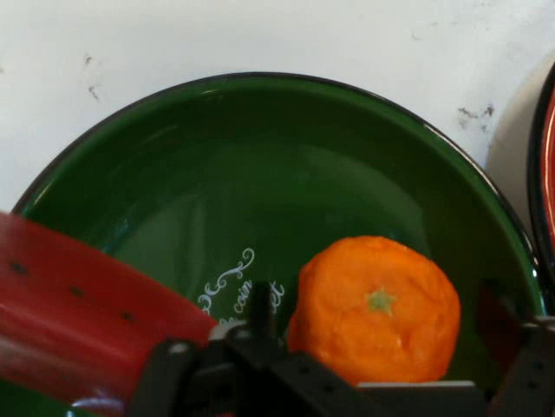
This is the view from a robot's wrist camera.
Input: Quick one: the orange at (375, 307) or the spot at (434, 106), which is farther out from the camera?
Output: The spot at (434, 106) is further away.
Input: Tell me if the spot at (505, 175) is beyond 10 centimeters from the camera. (Y/N)
Output: Y
Input: Between the orange at (375, 307) and the spot at (272, 151), how far is it?
Output: Approximately 9.8 centimeters.
Input: the depth at the spot at (192, 265)?
Output: Roughly 23.3 centimeters from the viewpoint.
Input: How far does the camera sit from the spot at (338, 140)?
Output: The spot at (338, 140) sits about 23.9 centimeters away.
Input: Which is nearest the camera out of the spot at (254, 41) and the spot at (91, 137)?
Output: The spot at (91, 137), I think.
